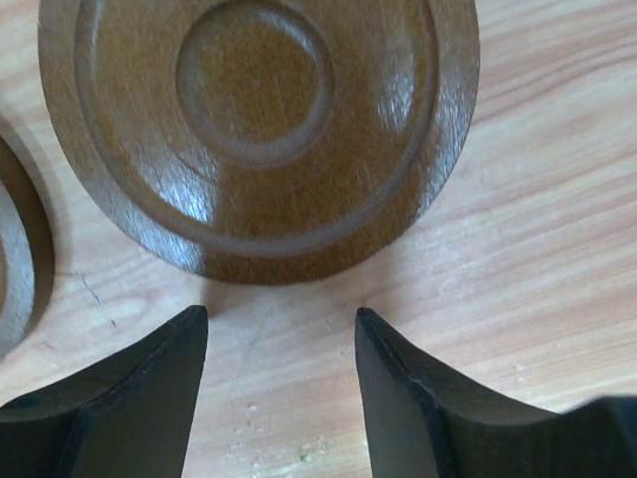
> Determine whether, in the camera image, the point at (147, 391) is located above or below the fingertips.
below
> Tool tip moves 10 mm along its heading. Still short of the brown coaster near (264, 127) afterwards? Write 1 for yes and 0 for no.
1
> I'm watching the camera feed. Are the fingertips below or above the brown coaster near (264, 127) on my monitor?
below
